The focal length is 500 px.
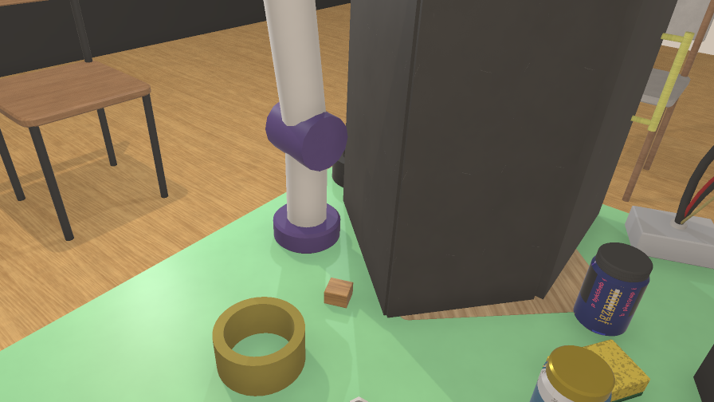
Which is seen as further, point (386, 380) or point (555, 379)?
point (386, 380)

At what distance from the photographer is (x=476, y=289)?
0.642 metres

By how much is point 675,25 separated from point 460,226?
6.965ft

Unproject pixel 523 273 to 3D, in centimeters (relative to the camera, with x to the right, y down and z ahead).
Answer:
(21.3, 9.2, 64.5)

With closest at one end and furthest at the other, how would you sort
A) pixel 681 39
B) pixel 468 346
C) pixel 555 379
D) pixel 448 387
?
1. pixel 555 379
2. pixel 448 387
3. pixel 468 346
4. pixel 681 39

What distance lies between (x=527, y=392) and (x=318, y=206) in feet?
1.173

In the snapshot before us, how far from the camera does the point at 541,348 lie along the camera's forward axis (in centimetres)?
60.7

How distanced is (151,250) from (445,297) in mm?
1379

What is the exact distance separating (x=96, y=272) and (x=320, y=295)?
4.132ft

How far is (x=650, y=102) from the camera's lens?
1.948m

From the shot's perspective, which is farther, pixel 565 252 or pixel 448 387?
pixel 565 252

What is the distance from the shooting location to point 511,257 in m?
0.624

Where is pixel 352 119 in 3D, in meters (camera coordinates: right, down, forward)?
(-0.006, -0.119, 0.734)

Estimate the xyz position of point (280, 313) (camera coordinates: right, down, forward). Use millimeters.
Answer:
(-89, 130, 583)

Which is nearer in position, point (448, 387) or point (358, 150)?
point (448, 387)

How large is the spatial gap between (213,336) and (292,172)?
0.247 m

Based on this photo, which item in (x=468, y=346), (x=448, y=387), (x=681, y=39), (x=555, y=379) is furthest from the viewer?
(x=681, y=39)

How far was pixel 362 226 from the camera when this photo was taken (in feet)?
2.364

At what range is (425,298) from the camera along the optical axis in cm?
63.2

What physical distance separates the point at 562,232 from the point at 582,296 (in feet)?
0.284

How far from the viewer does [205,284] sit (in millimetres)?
673

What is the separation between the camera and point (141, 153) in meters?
2.323

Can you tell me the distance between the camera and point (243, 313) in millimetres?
578
